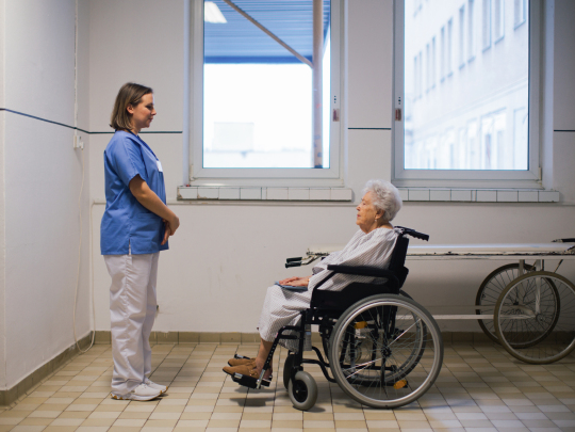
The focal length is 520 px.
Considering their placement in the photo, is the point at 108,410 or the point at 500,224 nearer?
the point at 108,410

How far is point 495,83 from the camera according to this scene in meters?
3.68

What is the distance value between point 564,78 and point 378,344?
2400 mm

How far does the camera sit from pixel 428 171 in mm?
3689

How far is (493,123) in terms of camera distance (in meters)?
3.68

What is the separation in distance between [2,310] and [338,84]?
98.6 inches

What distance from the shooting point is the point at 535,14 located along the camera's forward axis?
363cm

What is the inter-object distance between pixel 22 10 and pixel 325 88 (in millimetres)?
1956

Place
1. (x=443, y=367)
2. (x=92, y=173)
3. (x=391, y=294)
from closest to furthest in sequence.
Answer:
(x=391, y=294) → (x=443, y=367) → (x=92, y=173)

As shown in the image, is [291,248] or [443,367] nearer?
[443,367]

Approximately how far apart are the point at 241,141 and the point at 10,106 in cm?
161

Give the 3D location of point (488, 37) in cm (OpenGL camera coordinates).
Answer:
(144, 128, -369)

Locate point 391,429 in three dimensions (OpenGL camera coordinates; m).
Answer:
(0.44, -0.89, -2.16)

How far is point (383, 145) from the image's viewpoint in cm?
349

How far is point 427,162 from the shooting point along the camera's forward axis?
371 centimetres

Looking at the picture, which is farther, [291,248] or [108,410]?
[291,248]

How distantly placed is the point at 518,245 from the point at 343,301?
4.07 ft

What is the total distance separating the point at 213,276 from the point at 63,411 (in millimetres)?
1349

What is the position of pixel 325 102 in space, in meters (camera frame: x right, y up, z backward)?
(0.27, 0.82, -3.73)

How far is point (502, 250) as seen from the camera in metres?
2.85

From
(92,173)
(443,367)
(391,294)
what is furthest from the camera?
(92,173)

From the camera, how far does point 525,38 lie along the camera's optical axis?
3661 millimetres

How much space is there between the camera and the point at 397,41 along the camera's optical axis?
12.0 ft
